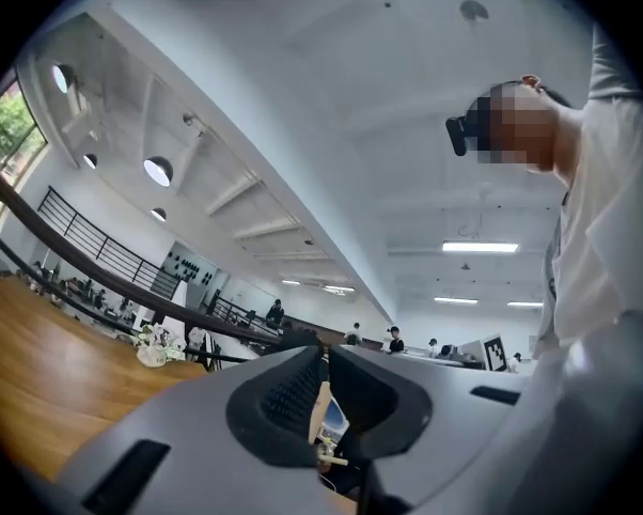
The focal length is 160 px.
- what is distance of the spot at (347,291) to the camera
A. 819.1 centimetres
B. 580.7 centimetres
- B. 580.7 centimetres
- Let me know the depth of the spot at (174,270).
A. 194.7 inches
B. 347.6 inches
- A. 194.7 inches
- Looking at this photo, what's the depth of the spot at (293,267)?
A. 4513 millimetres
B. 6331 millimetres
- B. 6331 millimetres
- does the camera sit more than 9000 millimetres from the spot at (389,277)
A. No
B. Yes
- A. No
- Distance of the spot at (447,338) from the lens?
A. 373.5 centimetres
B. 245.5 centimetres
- A. 373.5 centimetres
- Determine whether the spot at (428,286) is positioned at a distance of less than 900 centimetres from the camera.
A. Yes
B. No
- A. Yes
